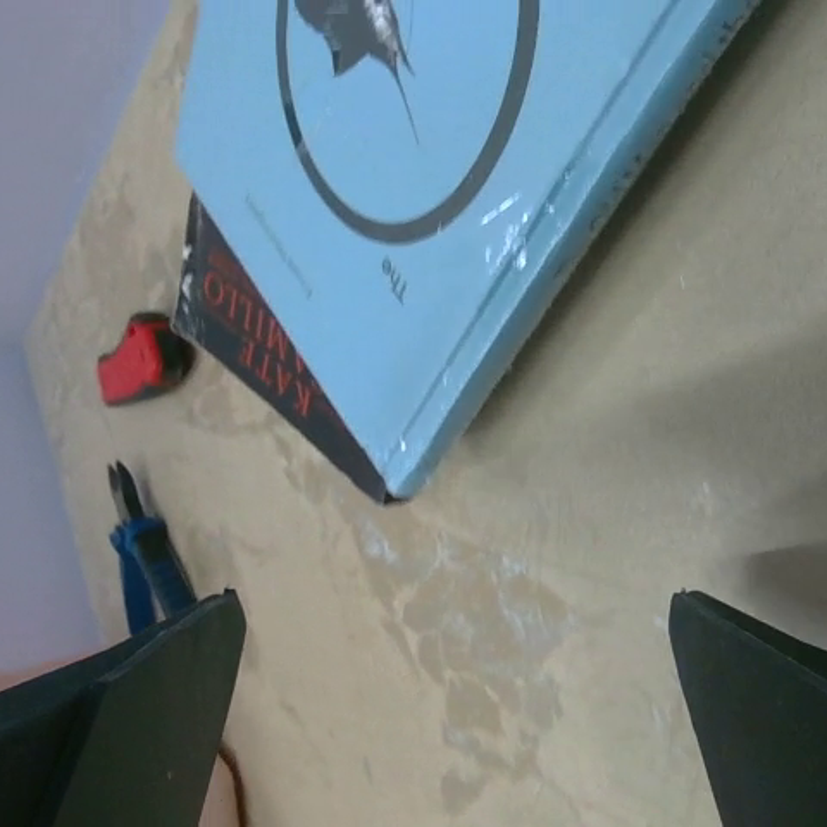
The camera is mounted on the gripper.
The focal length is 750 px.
> whats the distance gripper tips -> the light blue book
(A) 2.5 centimetres (B) 10.2 centimetres (C) 5.0 centimetres
B
